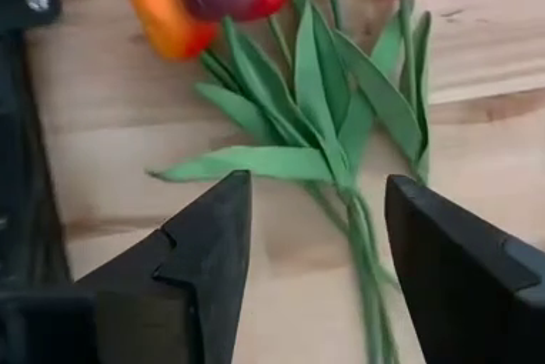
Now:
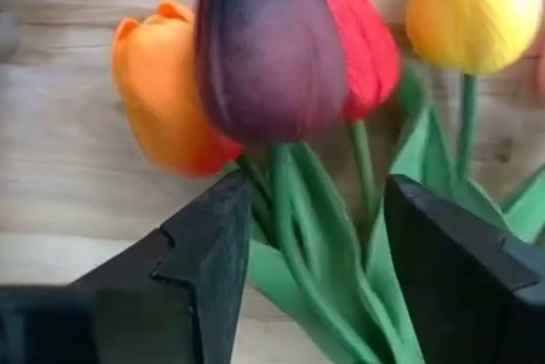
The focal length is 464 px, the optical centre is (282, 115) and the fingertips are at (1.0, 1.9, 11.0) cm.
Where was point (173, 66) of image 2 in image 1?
out of view
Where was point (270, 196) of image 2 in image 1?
[230, 67]
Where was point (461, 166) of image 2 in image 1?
[337, 33]
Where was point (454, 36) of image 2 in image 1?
out of view
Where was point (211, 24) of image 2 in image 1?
out of view
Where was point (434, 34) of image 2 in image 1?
out of view
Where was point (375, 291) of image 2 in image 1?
[308, 119]
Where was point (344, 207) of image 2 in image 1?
[277, 69]
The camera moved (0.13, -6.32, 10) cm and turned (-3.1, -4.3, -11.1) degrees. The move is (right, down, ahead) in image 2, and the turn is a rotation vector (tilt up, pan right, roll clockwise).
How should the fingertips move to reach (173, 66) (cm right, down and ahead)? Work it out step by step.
Match in image 1: out of view, so can't triangulate
Estimated depth ≈ 10.7 cm
Right of the camera = (x - centre x) · depth / focal length = (173 - 282) · 10.7 / 464 = -2.5 cm
Down from the camera = (y - centre y) · depth / focal length = (66 - 115) · 10.7 / 464 = -1.1 cm
Offset = (right, down, depth) - fingertips = (-2.5, -1.1, 10.7) - (1.0, 1.9, 11.0) = (-3.5, -3.0, -0.3) cm
Between the fingers? no
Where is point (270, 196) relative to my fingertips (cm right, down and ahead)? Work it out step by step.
Match in image 1: (230, 67)
Lens distortion: small
Corrected for the turn = (230, 67) rotated by (3.1, 4.3, 11.1) degrees = (277, 36)
Disparity in y = 36 - 196 = -160 px
Pixels from centre = 36 - 115 = -79 px
Depth = (focal length · move down - pixels from centre · move ahead) / disparity = (464 · (-6.32) - (-79) · 10) / (-160) = (-2932.48 - (-790)) / (-160) = -2142.48 / (-160) = 13.4 cm
Right of the camera = (x - centre x) · depth / focal length = (270 - 282) · 13.4 / 464 = -0.3 cm
Down from the camera = (y - centre y) · depth / focal length = (196 - 115) · 13.4 / 464 = 2.3 cm
Offset = (right, down, depth) - fingertips = (-0.3, 2.3, 13.4) - (1.0, 1.9, 11.0) = (-1.3, 0.4, 2.4) cm
Between the fingers? no
